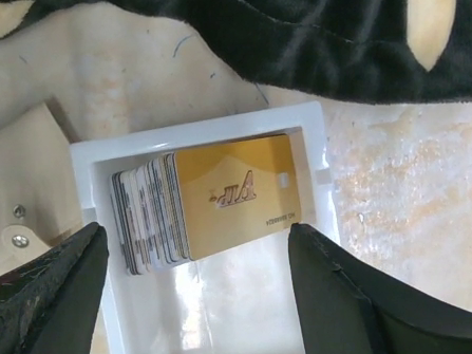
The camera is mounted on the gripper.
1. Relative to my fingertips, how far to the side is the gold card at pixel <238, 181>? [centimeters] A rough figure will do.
right 2 centimeters
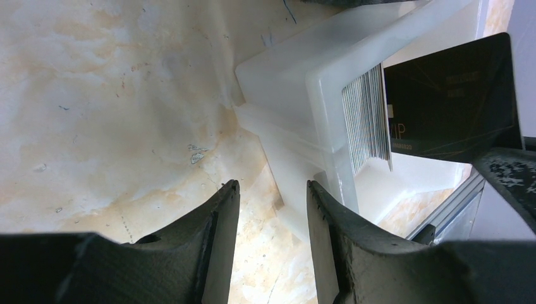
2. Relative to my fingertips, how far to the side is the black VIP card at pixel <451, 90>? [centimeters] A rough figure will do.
right 8 centimeters
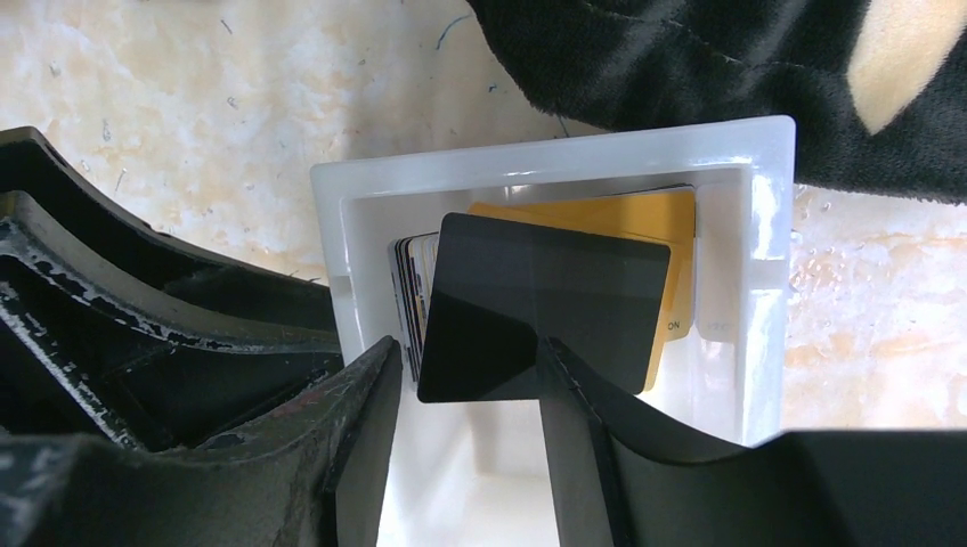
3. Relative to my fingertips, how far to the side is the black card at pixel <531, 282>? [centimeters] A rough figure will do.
right 2 centimeters
